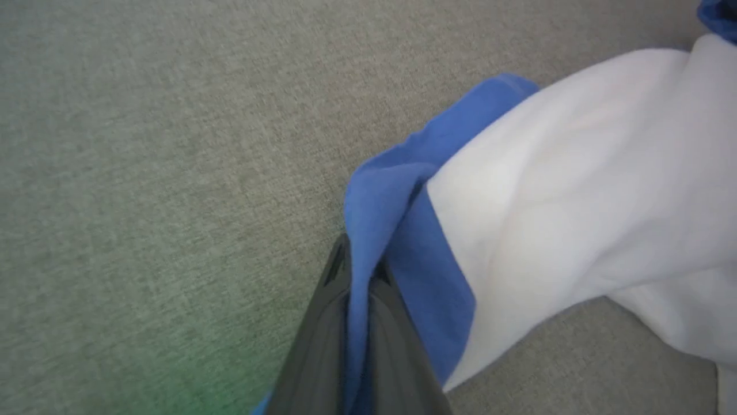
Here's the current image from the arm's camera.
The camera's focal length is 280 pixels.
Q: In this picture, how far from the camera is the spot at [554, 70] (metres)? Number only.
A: 0.155
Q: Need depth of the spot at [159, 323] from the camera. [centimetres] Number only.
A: 8.7
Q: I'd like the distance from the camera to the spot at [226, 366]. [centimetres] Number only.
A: 8.7
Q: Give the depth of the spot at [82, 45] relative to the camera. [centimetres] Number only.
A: 11.8
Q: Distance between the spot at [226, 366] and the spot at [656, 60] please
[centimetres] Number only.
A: 19.2
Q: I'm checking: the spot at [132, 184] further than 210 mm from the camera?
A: no
